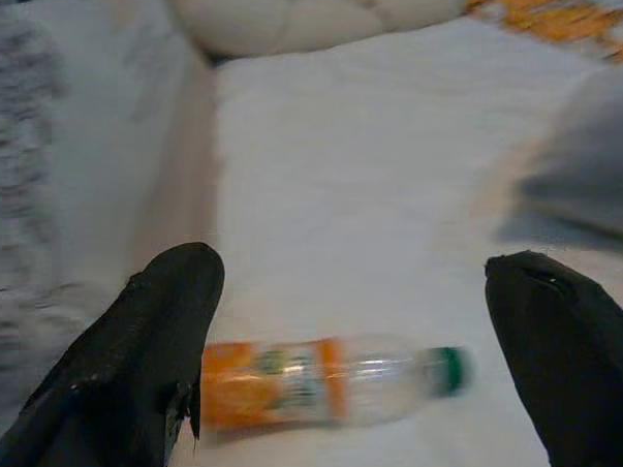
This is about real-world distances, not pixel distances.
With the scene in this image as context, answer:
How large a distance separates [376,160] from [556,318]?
496 millimetres

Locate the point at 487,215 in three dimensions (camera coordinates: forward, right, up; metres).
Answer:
(0.439, 0.184, 0.019)

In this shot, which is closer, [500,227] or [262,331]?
[262,331]

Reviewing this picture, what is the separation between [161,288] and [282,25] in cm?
98.8

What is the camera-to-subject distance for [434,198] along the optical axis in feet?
1.557

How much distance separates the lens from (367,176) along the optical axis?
52.7 cm

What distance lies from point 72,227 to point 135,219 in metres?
0.099

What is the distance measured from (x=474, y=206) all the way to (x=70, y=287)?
0.384 metres

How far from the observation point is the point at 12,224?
0.726 feet

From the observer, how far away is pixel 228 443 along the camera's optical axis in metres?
0.284

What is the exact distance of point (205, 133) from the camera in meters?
0.650

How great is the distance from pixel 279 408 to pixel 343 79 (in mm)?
694

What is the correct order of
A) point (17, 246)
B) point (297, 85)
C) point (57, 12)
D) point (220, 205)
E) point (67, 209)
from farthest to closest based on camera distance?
point (297, 85), point (220, 205), point (57, 12), point (67, 209), point (17, 246)

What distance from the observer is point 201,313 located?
90 millimetres

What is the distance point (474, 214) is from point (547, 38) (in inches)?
25.68

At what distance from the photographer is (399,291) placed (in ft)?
1.212

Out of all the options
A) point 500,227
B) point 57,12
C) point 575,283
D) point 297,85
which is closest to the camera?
point 575,283

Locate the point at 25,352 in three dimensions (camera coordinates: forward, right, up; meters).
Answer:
(0.179, -0.120, -0.050)

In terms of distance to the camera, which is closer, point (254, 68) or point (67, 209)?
point (67, 209)

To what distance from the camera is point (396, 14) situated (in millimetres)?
1022

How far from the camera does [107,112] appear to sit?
0.383 meters

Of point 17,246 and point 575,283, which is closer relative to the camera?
point 575,283

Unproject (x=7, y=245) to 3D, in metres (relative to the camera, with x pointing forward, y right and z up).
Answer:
(0.212, -0.151, -0.006)
